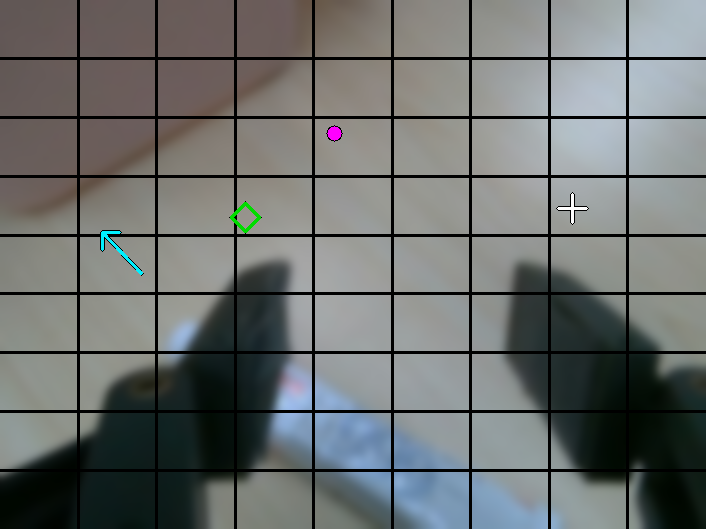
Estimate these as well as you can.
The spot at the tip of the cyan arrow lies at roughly 18.3 cm from the camera.
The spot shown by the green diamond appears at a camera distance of 19.0 cm.
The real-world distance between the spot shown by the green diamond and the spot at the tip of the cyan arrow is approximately 5.4 cm.
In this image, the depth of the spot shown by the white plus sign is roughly 20.3 cm.
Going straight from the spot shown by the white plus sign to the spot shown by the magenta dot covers 10.8 cm.
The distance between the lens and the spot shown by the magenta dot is 21.3 cm.
